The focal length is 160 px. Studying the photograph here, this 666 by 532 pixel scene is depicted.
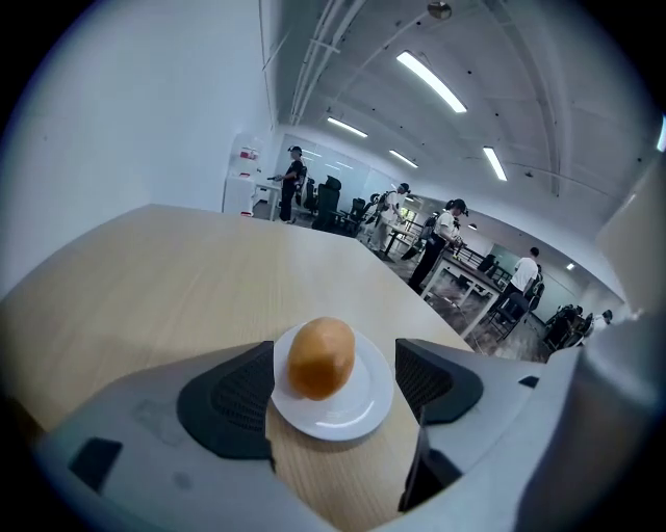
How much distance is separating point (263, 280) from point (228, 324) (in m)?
0.118

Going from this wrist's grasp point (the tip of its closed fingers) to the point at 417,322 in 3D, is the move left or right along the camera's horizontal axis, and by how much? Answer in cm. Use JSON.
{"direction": "right", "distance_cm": 17.5}

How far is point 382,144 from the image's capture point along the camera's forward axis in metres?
4.279

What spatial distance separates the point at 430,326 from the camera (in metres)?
0.309

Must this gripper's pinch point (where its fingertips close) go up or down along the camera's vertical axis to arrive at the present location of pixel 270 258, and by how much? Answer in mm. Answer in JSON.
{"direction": "up", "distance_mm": 72}

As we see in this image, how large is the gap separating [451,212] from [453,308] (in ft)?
4.756

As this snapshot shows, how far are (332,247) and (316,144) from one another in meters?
4.855

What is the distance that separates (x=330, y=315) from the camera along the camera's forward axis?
0.252 metres

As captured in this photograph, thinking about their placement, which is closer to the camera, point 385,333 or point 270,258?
point 385,333

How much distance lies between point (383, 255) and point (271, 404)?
129.23 inches

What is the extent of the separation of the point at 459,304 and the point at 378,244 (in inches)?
75.75

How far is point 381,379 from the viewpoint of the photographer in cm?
16.2

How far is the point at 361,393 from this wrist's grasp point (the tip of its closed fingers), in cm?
10.1

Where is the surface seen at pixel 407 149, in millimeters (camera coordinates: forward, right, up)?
(4105, 2351, 3775)

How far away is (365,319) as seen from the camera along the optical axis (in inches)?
10.83

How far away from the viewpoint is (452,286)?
3.112 m

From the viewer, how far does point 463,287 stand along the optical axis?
134.96 inches

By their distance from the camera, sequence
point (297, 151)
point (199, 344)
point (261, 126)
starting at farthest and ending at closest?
point (297, 151) → point (261, 126) → point (199, 344)

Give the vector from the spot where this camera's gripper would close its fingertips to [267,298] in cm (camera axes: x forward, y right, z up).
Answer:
(13.3, -11.6, 0.0)

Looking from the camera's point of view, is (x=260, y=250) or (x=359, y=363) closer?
(x=359, y=363)

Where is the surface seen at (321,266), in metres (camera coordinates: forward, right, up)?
(0.411, -0.035, -0.002)

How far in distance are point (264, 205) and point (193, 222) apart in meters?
4.415

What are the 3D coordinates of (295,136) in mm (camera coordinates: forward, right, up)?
(3613, -1103, 3644)

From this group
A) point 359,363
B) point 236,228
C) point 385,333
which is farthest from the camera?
point 236,228

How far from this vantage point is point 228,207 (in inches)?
54.46

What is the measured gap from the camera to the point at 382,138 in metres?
4.106
